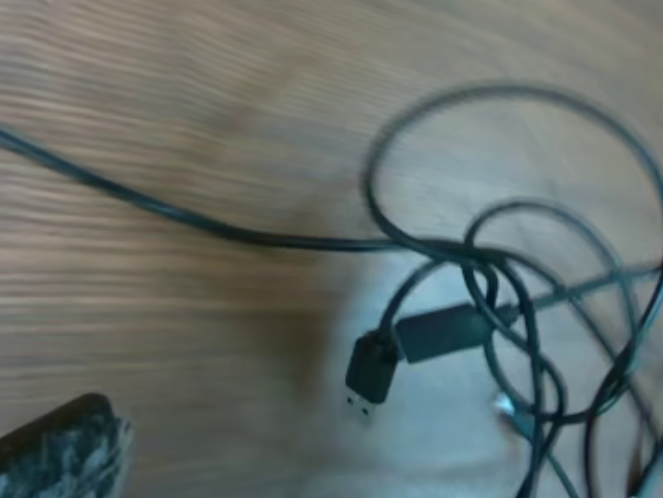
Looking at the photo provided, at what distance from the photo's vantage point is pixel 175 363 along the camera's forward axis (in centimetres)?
18.1

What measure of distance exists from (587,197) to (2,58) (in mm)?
238

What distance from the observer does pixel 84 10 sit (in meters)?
0.158

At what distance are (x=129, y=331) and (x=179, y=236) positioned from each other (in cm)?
2.9

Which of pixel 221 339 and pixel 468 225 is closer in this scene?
pixel 221 339

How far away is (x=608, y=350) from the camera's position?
300mm

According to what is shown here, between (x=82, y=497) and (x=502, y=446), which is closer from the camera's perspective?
(x=82, y=497)

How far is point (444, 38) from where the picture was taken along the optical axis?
21.9cm

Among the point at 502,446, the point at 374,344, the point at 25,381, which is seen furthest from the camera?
the point at 502,446

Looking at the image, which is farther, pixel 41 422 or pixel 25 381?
pixel 25 381

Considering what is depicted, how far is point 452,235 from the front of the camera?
23.3 cm

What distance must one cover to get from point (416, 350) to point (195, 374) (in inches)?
3.30

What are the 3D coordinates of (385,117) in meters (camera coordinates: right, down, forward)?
(0.019, -0.046, 0.210)

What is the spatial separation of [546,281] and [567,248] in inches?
0.79

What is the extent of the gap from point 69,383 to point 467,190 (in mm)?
150

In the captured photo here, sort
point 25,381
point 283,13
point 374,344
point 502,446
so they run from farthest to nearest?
point 502,446 → point 374,344 → point 283,13 → point 25,381

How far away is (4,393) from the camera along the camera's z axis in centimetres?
16.0

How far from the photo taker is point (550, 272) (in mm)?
267

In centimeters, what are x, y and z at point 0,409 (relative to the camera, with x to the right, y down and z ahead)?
(-8.0, 3.9, 16.0)

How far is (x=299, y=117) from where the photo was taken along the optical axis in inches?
7.57

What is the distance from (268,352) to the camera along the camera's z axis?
0.196 meters

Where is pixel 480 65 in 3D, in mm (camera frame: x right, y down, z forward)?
(59, -73, 231)

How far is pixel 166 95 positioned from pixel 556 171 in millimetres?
173
